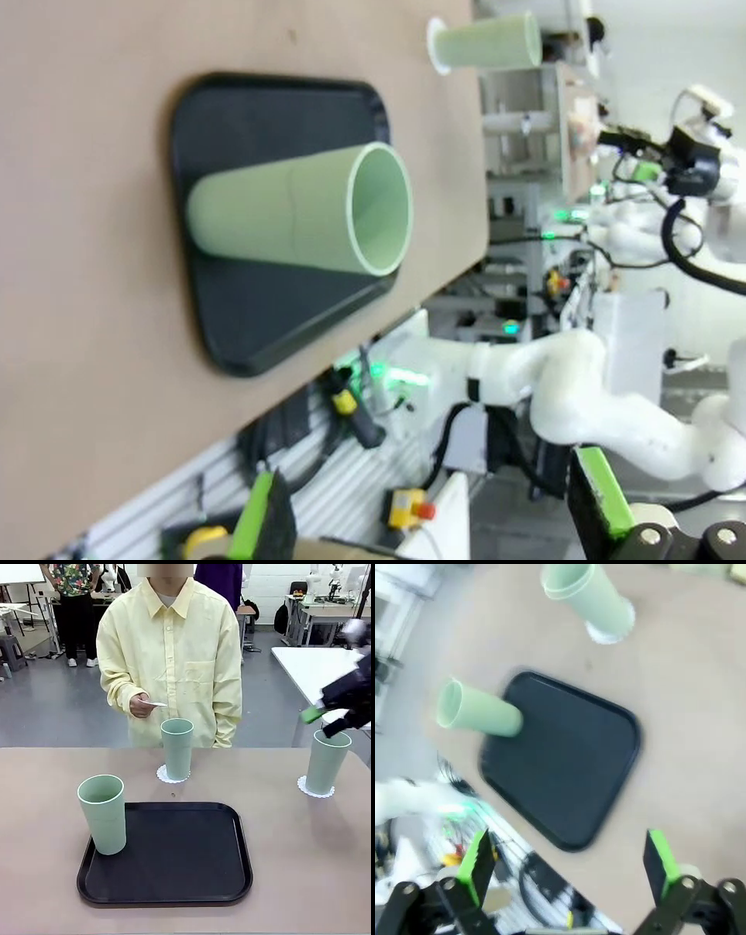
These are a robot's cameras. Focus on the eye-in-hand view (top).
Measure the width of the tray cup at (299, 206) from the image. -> 7.3 centimeters
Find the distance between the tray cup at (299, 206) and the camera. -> 32.0 centimeters
